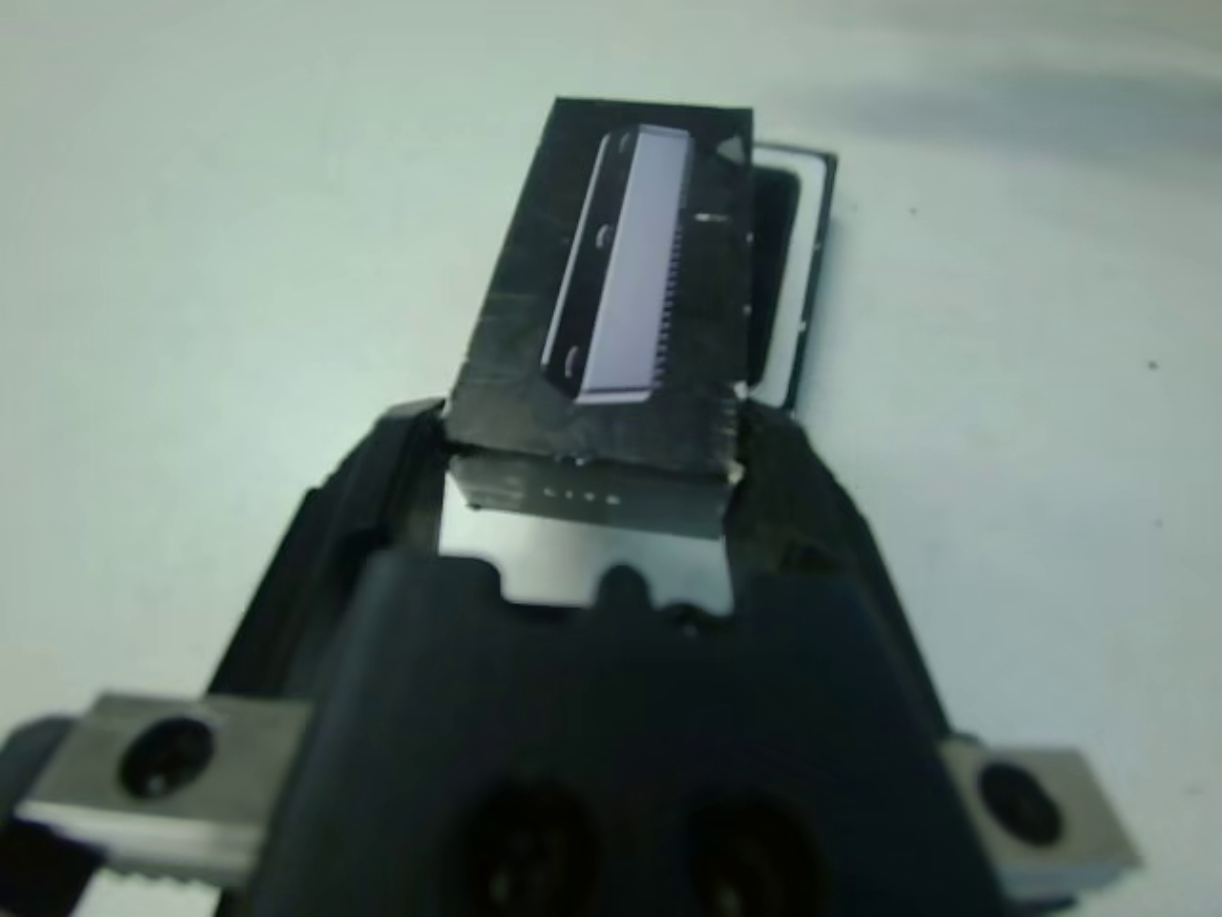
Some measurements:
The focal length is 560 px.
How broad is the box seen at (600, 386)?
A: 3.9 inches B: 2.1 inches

B

